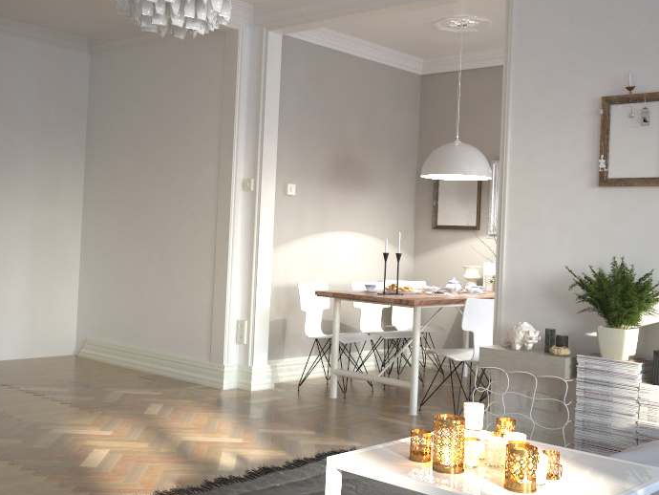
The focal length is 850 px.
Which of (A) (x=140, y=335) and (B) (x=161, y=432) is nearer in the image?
(B) (x=161, y=432)

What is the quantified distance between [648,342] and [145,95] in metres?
4.40

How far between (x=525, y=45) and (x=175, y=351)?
3.49 metres

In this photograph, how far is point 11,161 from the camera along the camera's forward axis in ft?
22.8

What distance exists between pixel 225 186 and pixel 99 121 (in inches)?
71.0

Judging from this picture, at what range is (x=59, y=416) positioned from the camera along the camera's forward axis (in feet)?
16.4

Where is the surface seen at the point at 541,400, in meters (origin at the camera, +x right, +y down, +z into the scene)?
(1.13, 0.82, 4.60)

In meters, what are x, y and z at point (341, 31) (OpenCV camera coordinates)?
(0.10, -1.74, 6.75)

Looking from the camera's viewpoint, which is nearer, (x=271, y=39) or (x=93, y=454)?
(x=93, y=454)

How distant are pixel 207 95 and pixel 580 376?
11.5ft

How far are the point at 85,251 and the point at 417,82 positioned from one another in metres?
3.37

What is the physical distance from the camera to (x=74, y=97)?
7.34m

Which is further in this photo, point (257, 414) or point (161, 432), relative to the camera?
point (257, 414)

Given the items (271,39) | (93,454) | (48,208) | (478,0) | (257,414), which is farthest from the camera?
(48,208)

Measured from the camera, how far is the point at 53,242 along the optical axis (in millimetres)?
7257

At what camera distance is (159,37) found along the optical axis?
22.1ft

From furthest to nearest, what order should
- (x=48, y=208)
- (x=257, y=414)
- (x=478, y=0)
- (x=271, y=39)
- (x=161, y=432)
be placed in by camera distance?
(x=48, y=208), (x=271, y=39), (x=478, y=0), (x=257, y=414), (x=161, y=432)

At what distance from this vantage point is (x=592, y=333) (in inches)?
175

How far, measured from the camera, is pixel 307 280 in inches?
266

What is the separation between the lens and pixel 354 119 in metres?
7.13

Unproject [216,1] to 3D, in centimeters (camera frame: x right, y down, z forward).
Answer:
(-34, -74, 251)

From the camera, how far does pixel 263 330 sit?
244 inches

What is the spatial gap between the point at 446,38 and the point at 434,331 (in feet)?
7.88
